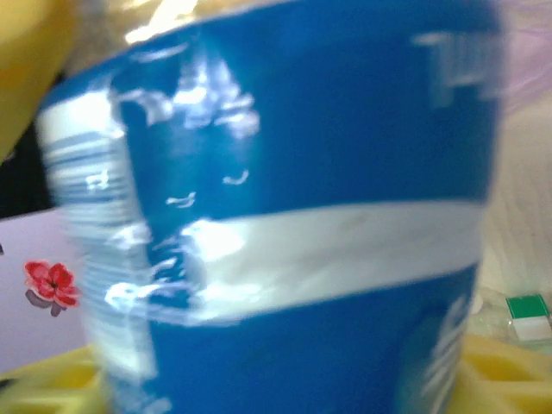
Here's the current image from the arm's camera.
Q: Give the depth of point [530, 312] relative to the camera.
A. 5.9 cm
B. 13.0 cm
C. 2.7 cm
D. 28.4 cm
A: D. 28.4 cm
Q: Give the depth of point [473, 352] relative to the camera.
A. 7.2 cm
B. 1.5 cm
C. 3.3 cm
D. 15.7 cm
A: A. 7.2 cm
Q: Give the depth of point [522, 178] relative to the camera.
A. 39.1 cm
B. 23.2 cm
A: B. 23.2 cm
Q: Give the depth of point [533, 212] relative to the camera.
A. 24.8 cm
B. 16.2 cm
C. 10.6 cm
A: A. 24.8 cm
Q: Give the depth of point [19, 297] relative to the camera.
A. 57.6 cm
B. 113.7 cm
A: A. 57.6 cm
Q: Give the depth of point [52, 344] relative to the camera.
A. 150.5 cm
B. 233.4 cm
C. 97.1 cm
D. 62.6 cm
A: D. 62.6 cm
